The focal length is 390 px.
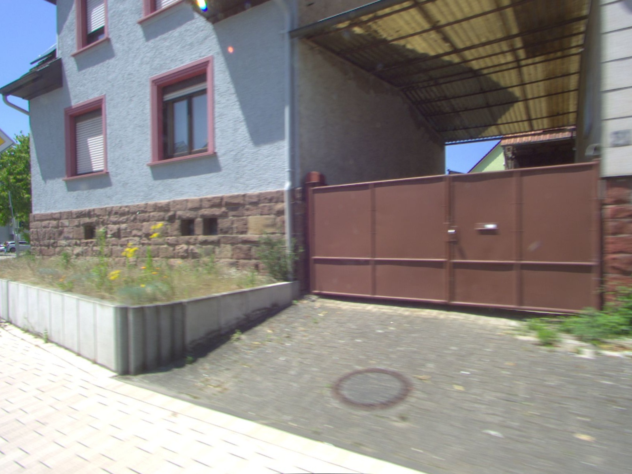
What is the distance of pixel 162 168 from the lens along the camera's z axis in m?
7.97

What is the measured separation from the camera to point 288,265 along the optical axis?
6004 mm

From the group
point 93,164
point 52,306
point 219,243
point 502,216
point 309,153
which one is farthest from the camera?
point 93,164

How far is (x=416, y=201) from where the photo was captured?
5.14m

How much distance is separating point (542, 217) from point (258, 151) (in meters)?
4.38

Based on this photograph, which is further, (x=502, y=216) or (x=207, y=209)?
(x=207, y=209)

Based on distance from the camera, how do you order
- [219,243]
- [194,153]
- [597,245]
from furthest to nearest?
[194,153], [219,243], [597,245]

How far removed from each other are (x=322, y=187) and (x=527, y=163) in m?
13.2

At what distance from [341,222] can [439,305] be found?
1.81 meters

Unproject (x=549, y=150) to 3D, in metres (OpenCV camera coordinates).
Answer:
(9.42, -3.37, 15.58)

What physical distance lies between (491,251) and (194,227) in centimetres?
554

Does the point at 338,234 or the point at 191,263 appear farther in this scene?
the point at 191,263

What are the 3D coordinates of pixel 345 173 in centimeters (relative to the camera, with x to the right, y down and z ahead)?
(58, -117, 750)

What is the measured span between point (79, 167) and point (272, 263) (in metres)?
6.98

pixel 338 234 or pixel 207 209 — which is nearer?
pixel 338 234

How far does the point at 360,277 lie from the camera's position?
18.4 feet

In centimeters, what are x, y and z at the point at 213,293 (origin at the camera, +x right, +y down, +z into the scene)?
(-133, 71, 506)

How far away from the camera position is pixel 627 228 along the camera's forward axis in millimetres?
3952

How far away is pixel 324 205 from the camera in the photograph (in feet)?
19.6

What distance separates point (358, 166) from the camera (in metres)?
7.91

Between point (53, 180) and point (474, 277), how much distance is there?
10.8 m

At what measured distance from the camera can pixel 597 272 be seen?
13.4 feet

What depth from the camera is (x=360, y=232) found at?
5619mm
